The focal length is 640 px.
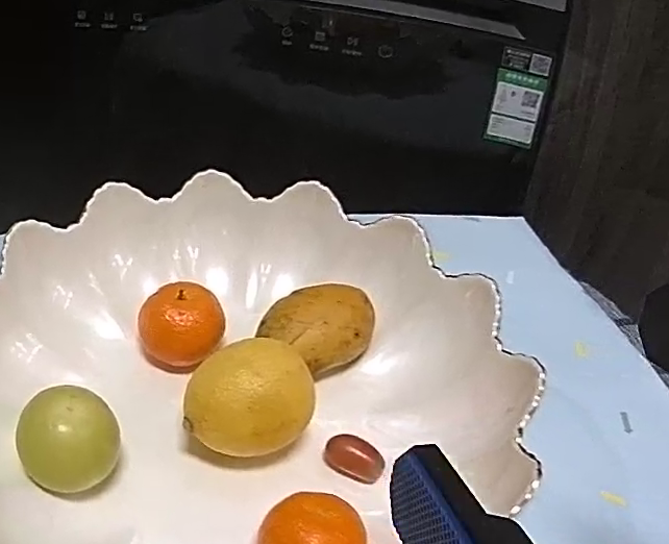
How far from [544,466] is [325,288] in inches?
6.29

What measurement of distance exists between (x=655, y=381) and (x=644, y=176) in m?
0.235

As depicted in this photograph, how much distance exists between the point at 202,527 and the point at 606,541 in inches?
8.29

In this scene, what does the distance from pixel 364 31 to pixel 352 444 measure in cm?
34.5

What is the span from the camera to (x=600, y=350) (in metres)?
0.408

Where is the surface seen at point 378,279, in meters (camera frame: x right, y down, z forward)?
(0.026, 0.005, 0.377)

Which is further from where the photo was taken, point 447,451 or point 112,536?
point 447,451

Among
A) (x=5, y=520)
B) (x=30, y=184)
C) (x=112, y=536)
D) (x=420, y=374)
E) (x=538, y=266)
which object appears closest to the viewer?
(x=5, y=520)

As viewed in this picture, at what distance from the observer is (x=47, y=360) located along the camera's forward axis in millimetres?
307

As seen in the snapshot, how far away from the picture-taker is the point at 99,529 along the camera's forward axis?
252 mm

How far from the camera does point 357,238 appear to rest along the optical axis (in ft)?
1.252

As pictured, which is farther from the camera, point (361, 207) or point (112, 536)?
point (361, 207)

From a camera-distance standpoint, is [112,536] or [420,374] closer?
[112,536]

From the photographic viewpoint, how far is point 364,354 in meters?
0.365

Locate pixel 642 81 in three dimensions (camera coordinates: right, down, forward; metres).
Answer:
(0.277, -0.159, 0.495)

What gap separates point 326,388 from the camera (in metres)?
0.346

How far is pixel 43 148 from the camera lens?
605mm

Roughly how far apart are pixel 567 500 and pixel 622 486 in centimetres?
4.0

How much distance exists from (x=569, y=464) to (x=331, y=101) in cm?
35.6

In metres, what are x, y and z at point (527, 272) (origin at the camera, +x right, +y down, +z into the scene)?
(0.145, 0.000, 0.463)

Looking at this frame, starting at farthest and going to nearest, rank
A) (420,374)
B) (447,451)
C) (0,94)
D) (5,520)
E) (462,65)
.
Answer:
(0,94) → (462,65) → (420,374) → (447,451) → (5,520)

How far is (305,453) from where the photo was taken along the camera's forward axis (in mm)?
311

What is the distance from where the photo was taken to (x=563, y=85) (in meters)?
0.511
